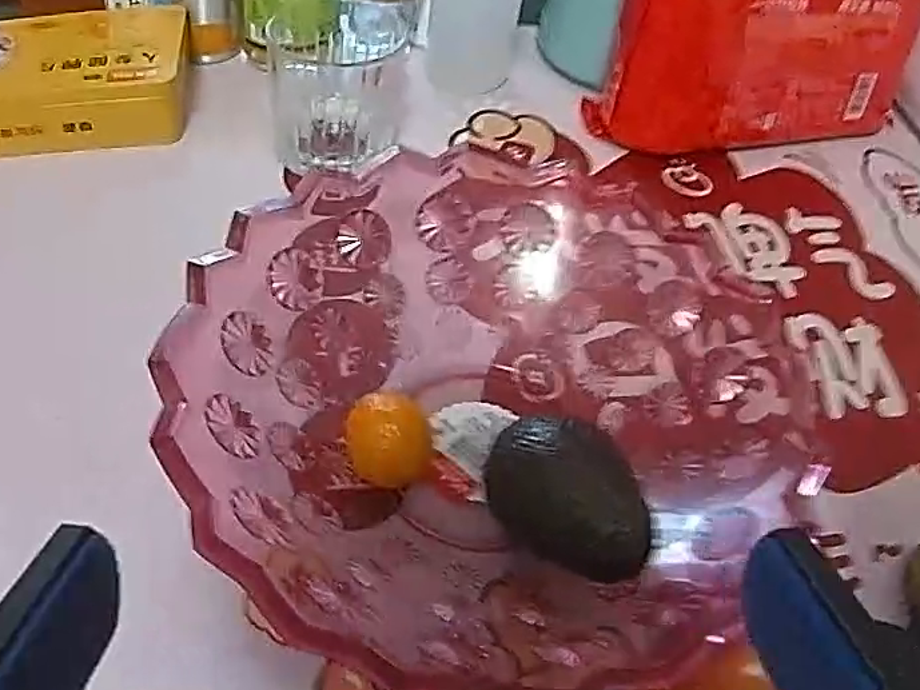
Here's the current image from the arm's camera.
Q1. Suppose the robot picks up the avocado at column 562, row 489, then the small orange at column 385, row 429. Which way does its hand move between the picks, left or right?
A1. left

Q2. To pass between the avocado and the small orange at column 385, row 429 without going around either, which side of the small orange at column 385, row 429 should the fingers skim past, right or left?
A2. right

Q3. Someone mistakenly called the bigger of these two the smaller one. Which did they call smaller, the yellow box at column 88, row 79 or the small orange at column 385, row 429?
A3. the yellow box

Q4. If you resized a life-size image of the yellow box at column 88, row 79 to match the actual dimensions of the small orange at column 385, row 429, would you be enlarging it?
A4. no

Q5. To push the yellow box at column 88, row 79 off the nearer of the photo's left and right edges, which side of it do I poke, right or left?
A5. right

